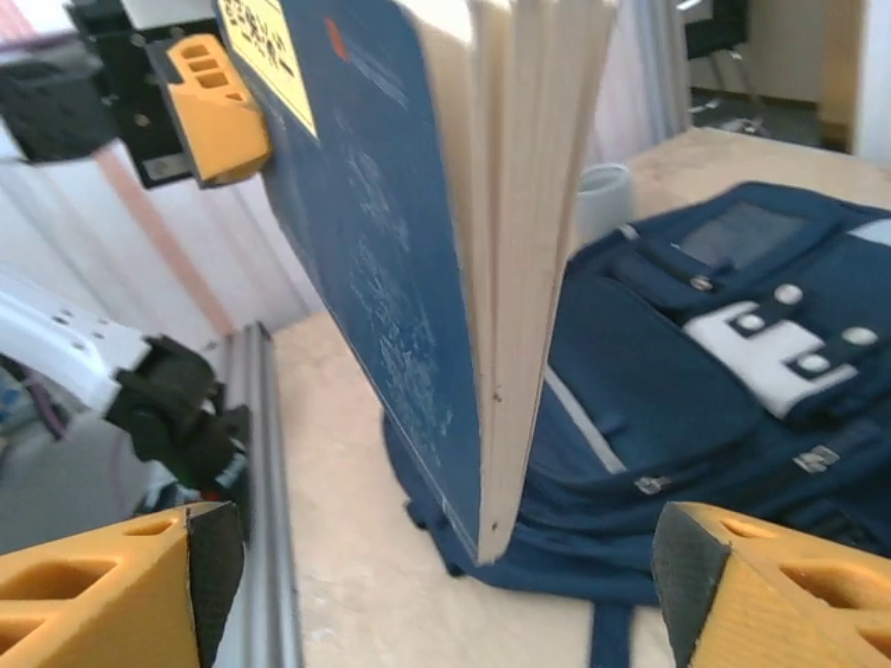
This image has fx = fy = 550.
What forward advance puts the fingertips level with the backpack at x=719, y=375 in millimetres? 247 millimeters
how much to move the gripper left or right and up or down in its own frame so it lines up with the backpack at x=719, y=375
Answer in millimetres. right by 181 millimeters, then down by 113 millimeters
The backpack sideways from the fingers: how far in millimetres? right by 181 millimeters
